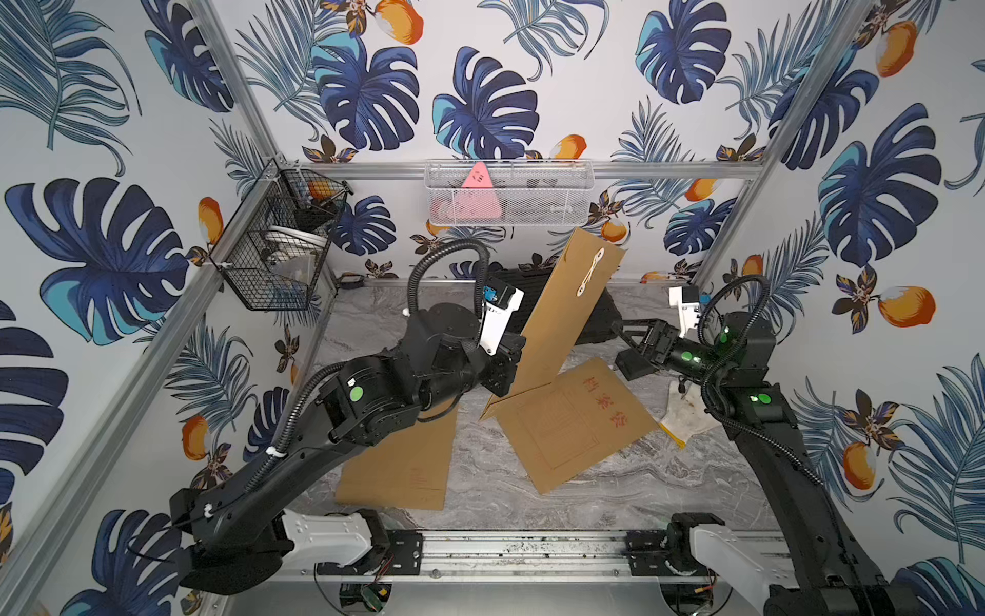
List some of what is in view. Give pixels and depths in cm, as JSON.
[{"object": "brown kraft file bag", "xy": [412, 472], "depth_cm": 86.1}, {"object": "pink triangular item", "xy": [478, 187], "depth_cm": 91.5}, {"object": "black wire basket", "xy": [299, 212], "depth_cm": 99.2}, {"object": "brown file bag stack", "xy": [557, 428], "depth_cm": 93.6}, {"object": "black round tape roll", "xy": [348, 281], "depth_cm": 122.0}]
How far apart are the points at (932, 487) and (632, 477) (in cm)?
46.3
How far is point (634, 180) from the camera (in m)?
0.995
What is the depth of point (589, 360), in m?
1.061
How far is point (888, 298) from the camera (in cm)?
64.9
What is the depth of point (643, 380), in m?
1.019
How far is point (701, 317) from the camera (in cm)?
63.6
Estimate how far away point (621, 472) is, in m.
0.871
